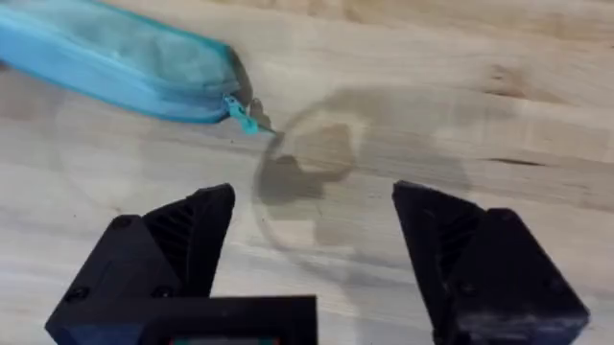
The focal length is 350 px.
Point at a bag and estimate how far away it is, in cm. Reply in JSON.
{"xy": [146, 66], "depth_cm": 24.4}
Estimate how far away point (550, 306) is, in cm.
10.1
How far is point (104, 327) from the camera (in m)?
0.096
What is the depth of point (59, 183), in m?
0.349
